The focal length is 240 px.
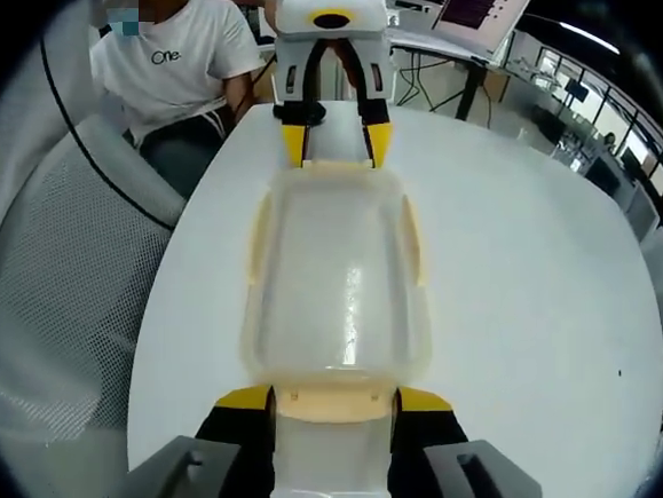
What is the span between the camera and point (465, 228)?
223mm

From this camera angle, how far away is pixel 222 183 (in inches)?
9.82

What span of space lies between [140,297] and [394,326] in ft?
0.77

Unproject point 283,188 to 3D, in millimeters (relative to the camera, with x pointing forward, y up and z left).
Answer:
(219, 57, 45)

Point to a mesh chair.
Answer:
(65,321)

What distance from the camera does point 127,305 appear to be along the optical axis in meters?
0.17

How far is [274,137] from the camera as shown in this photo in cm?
30.3

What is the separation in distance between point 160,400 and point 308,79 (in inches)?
11.48

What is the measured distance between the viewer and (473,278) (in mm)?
191

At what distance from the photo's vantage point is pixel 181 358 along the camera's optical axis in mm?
144

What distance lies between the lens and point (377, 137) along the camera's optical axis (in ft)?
0.64

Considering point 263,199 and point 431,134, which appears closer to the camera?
point 263,199

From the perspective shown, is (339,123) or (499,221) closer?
(499,221)

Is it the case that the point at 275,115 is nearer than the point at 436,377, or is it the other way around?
the point at 436,377

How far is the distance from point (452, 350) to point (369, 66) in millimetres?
245

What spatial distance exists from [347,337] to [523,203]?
0.32 meters

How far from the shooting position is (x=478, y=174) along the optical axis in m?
0.28

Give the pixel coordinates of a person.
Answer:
(186, 63)

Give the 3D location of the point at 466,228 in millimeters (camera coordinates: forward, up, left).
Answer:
(223, 24, -140)
